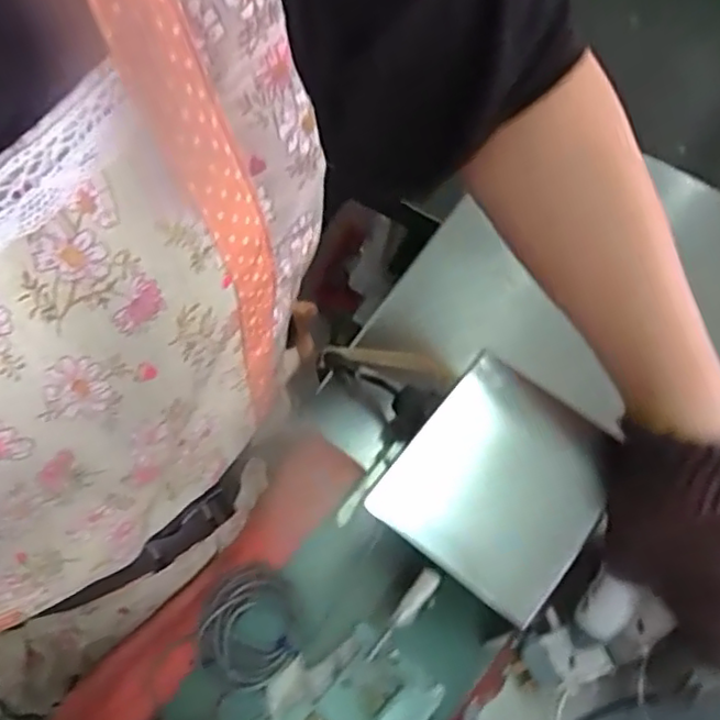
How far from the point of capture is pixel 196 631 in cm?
39.4

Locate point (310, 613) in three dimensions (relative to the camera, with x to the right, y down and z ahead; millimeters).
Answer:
(-32, 163, 407)

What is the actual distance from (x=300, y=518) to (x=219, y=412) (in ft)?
0.524

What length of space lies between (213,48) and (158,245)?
6.0 cm

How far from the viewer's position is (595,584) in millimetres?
390

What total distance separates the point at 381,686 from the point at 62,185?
12.07 inches

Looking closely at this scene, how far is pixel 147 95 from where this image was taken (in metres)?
0.211

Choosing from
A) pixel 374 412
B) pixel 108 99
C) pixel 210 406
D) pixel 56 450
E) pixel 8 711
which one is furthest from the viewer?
pixel 374 412

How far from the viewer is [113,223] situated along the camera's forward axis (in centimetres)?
21.3

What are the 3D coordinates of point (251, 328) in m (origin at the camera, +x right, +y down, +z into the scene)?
(-0.048, -0.012, 0.289)

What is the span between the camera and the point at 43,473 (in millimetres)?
226

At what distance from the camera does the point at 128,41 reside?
0.202 meters

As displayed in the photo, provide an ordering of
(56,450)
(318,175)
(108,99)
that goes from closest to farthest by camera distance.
1. (108,99)
2. (56,450)
3. (318,175)

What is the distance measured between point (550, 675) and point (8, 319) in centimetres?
36.0

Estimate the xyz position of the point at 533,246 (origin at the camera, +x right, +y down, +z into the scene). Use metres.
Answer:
(0.091, -0.057, 0.394)

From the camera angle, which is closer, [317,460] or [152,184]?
[152,184]

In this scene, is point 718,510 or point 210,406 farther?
point 718,510

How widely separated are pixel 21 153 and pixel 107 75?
0.110 ft

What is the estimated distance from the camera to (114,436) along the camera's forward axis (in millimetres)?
242

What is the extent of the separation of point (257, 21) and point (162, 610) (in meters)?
0.307

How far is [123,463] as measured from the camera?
9.87 inches

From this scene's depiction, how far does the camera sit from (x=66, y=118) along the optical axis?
0.645 ft

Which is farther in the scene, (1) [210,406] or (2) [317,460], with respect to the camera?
(2) [317,460]
